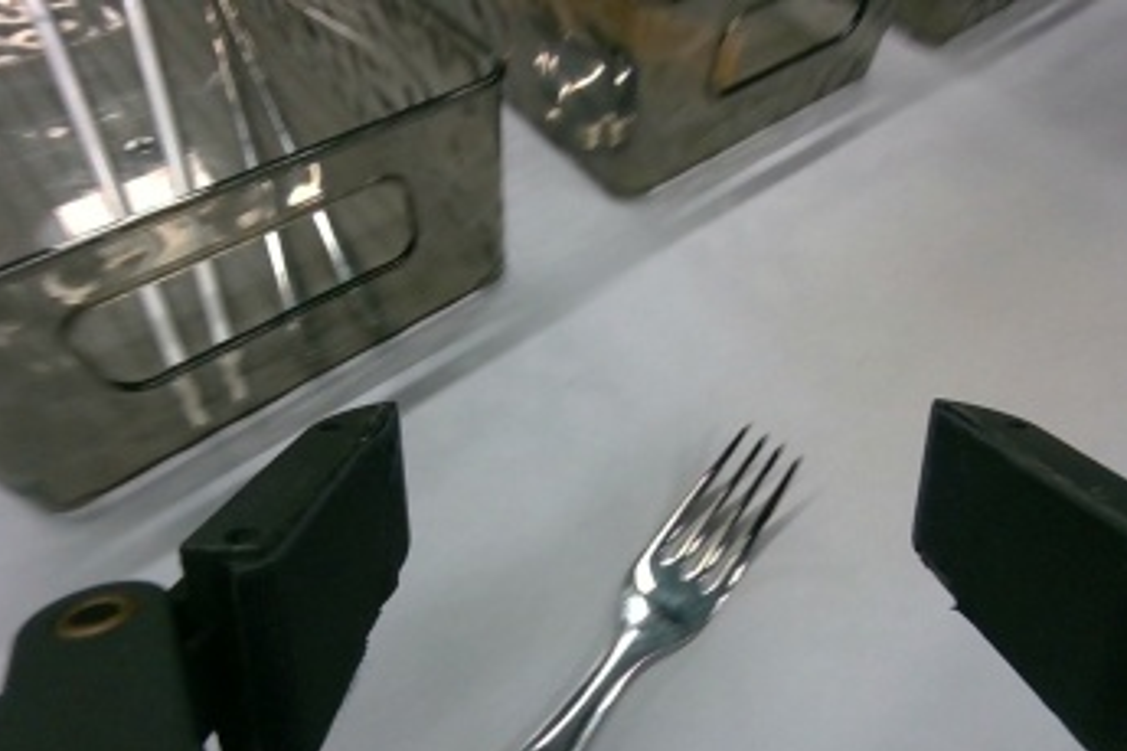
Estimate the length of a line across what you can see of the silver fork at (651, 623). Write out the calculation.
Actual size ~ 1.9 cm
Opposite edges: (621, 600), (680, 646)
Size in the image = sqrt((680 - 621)**2 + (646 - 600)**2) = 75 px
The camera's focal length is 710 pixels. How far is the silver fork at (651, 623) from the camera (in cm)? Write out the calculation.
Distance from the camera = focal length * actual size / size in the image = 710 * 1.9 / 75 = 18.0 cm
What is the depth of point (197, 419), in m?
0.188
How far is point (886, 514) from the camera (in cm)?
20.3
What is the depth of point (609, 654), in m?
0.176
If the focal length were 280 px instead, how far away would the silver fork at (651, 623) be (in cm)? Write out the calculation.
Distance from the camera = focal length * actual size / size in the image = 280 * 1.9 / 75 = 7.1 cm
